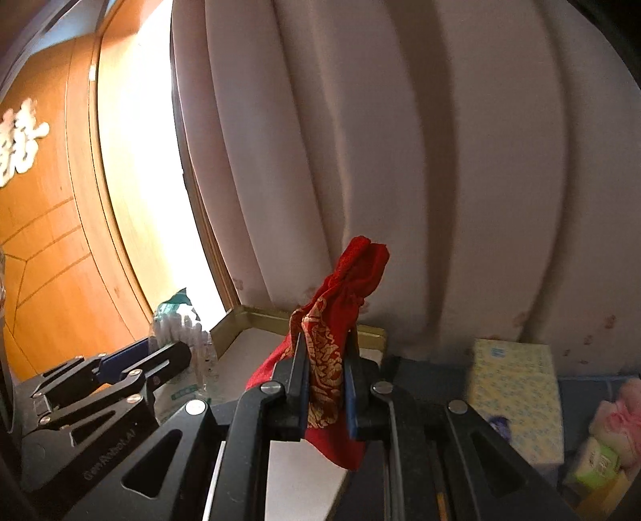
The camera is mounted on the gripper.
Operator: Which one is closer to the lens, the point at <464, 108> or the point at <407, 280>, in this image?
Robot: the point at <464, 108>
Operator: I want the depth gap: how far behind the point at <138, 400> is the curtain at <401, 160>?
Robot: 0.06 metres
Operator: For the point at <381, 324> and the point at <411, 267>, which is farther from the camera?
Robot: the point at <381, 324>
